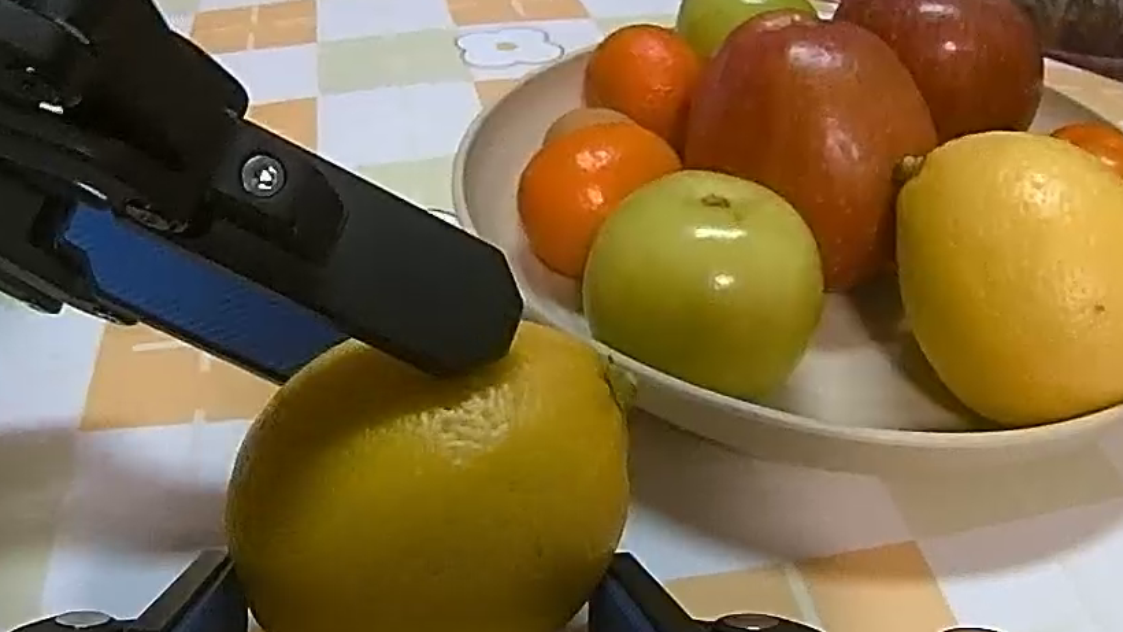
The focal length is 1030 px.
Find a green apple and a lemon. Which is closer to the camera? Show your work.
Green apple: at (705, 274), depth ≈ 18.0 cm
Lemon: at (415, 528), depth ≈ 11.7 cm
Comparison: 11.7 < 18.0
Closer: lemon
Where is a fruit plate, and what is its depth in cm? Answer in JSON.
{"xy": [864, 387], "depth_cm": 20.3}
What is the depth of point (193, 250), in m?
0.120
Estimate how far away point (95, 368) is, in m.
0.239
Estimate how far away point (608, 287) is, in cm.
19.4
